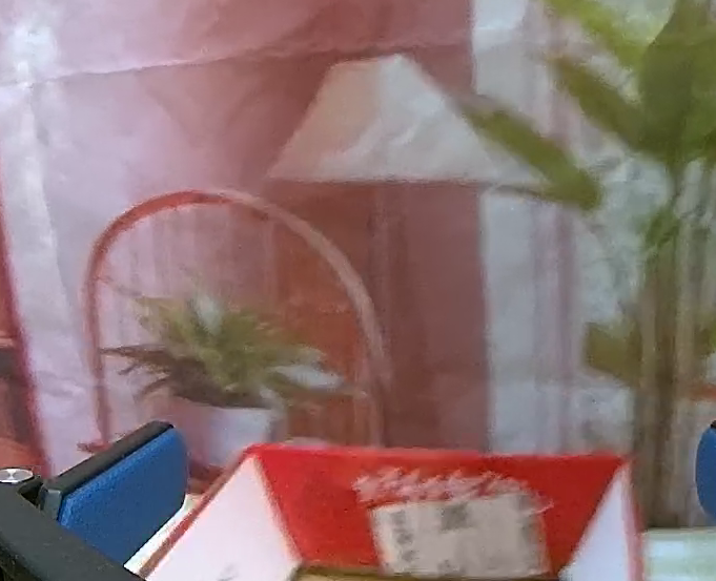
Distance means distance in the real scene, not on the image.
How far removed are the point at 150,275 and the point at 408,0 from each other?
1.487ft

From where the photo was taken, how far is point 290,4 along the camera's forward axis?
2.539 ft

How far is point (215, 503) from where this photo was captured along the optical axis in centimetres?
58.2

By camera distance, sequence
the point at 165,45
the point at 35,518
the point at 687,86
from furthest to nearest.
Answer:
the point at 165,45, the point at 687,86, the point at 35,518

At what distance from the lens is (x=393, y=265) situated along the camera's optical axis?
802 mm

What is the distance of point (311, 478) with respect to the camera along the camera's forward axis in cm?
64.2

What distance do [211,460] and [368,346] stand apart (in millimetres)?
277

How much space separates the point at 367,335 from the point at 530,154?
260mm

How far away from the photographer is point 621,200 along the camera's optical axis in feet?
2.27

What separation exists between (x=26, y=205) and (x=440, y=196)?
0.58m

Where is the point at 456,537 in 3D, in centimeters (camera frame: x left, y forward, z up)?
(-7.7, 61.6, -20.2)

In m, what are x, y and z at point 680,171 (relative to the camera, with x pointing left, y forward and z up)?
(-0.291, 0.665, 0.106)

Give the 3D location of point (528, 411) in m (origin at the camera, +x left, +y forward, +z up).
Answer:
(-0.172, 0.786, -0.125)

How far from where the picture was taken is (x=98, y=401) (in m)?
1.04

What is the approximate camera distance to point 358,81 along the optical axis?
2.509 feet

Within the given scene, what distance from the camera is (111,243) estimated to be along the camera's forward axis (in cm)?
95.2

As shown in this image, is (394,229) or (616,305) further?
(394,229)

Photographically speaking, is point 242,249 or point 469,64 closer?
point 469,64

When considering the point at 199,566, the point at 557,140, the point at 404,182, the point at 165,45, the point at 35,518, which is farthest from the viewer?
the point at 165,45

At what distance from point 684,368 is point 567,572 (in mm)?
240

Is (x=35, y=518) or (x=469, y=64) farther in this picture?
(x=469, y=64)

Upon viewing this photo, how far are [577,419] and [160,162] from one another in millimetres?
544

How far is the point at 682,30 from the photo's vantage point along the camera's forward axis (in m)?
0.63
